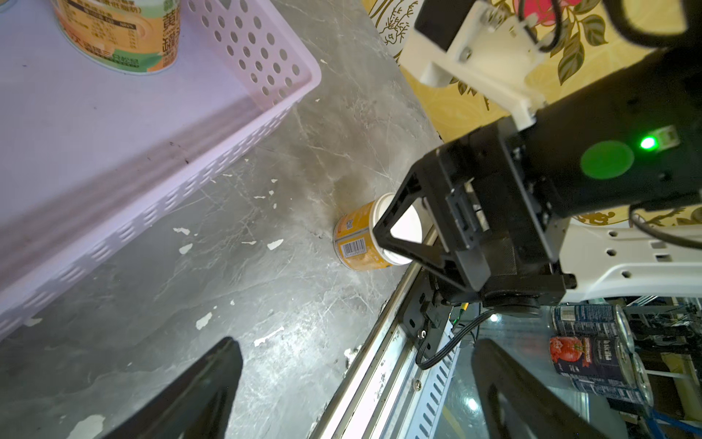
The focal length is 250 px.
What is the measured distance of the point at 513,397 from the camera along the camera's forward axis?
0.238 feet

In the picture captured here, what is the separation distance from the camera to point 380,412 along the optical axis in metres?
0.250

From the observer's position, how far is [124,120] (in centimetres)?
18.9

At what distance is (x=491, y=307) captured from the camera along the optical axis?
266mm

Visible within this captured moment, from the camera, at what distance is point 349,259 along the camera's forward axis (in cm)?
25.9

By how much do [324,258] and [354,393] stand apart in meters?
0.126

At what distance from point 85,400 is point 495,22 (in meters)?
0.302

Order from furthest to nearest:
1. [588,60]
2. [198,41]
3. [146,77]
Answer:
[588,60] → [198,41] → [146,77]

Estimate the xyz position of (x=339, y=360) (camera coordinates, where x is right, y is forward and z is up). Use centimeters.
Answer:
(-1.3, 24.2, -13.6)

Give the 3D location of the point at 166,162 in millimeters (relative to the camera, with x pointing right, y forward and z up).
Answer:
(-151, 198, 38)

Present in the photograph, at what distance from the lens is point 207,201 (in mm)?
210

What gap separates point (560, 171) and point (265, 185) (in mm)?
225

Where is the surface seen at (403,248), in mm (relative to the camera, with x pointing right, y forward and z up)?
(34, 162, -22)

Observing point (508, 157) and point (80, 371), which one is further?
point (80, 371)

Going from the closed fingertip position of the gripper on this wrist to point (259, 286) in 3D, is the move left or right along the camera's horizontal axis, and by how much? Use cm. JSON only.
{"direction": "left", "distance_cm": 8.2}

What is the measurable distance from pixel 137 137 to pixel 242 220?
3.82 inches

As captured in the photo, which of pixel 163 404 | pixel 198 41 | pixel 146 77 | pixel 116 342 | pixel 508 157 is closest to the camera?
pixel 163 404

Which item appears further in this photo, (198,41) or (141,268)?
(198,41)

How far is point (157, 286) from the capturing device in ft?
0.576

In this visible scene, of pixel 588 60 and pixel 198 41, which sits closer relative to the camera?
pixel 198 41

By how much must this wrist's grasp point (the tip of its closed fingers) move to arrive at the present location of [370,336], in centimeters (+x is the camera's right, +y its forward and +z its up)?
(2.0, 17.6, -7.7)

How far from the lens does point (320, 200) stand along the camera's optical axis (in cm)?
28.0

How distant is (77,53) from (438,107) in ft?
1.776

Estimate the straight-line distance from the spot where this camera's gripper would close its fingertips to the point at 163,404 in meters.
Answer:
0.059

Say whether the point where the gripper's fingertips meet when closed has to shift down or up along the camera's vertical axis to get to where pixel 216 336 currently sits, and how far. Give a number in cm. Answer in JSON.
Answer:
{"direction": "down", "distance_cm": 3.9}

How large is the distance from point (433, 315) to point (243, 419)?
22.5cm

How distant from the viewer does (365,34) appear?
430 millimetres
